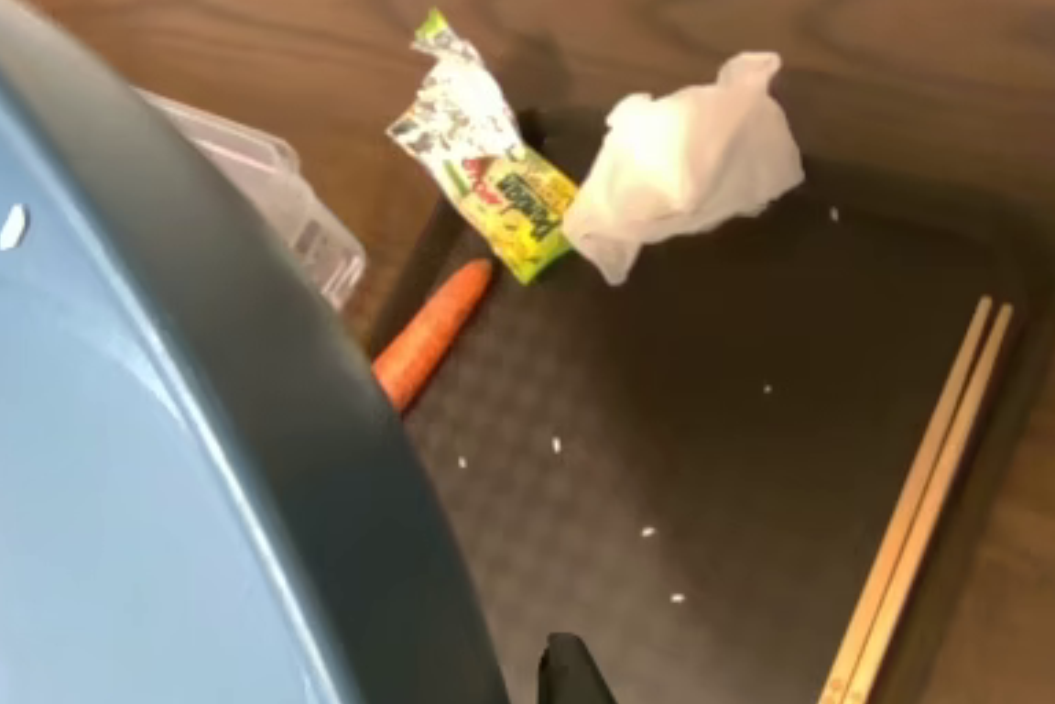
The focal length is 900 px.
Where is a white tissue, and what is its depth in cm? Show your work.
Position in the image: (701, 158)
Edge pixels: (563, 221), (781, 110)
Span in pixels = √((781 - 563)² + (221 - 110)²) = 245 px
Physical span ≈ 11.5 cm
Depth = focal length · physical span / span in pixels = 900 · 11.5 / 245 = 42.2 cm
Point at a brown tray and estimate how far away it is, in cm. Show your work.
Position in the image: (811, 306)
Edge pixels: (436, 373), (963, 580)
Span in pixels = √((963 - 436)² + (580 - 373)²) = 566 px
Physical span ≈ 25.4 cm
Depth = focal length · physical span / span in pixels = 900 · 25.4 / 566 = 40.4 cm
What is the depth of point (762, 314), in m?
0.41
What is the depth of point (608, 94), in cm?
48.9
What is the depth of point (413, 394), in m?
0.46
